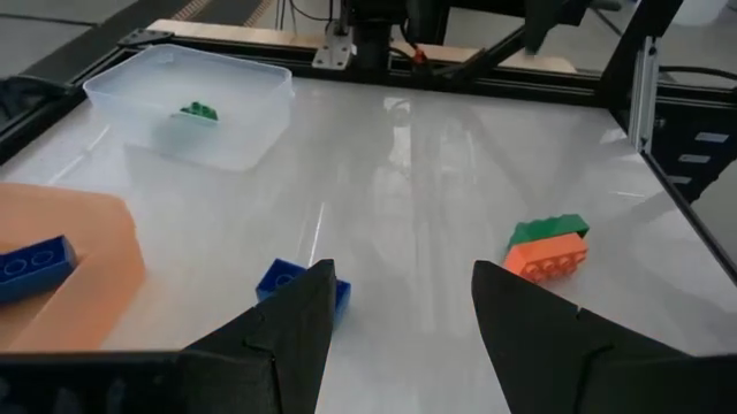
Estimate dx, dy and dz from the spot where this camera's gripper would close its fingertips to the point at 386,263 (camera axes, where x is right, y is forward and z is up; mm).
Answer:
(3, 217, -28)

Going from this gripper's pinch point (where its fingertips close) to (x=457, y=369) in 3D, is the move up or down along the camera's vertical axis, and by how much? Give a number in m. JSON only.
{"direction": "down", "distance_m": 0.094}

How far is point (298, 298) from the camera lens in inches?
3.13

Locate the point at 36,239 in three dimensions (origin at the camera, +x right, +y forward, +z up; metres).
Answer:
(-0.282, 0.310, -0.025)

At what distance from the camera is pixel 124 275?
0.28 m

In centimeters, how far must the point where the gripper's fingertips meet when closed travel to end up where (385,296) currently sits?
20.0

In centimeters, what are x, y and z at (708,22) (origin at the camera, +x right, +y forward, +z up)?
(309.6, 340.0, 173.2)

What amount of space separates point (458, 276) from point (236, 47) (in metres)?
0.51

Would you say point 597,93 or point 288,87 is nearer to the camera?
point 288,87

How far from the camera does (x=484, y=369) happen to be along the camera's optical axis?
0.868ft

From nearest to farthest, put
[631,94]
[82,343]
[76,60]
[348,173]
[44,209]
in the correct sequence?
[82,343] < [44,209] < [348,173] < [631,94] < [76,60]

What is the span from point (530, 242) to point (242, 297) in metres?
0.24

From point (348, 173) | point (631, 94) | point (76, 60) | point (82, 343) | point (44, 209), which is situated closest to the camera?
point (82, 343)

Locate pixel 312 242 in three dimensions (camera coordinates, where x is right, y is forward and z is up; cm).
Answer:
(-5.4, 33.8, -2.9)

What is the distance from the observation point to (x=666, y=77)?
0.60 meters

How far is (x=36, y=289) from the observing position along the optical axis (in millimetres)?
278

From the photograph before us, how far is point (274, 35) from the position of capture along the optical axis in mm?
653

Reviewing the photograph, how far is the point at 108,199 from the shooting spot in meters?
0.27

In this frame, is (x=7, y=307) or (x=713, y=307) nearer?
(x=7, y=307)

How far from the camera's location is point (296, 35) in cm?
65.0

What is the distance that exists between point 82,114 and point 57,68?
2401 mm

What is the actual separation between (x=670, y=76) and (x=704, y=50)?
134.88 inches

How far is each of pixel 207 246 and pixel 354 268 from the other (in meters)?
0.13

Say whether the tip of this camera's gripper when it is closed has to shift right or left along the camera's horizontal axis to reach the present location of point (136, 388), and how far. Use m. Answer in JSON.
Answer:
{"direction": "left", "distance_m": 0.033}

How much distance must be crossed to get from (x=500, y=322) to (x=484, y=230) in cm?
28.6

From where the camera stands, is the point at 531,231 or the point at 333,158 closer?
the point at 531,231

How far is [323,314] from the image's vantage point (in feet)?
0.29
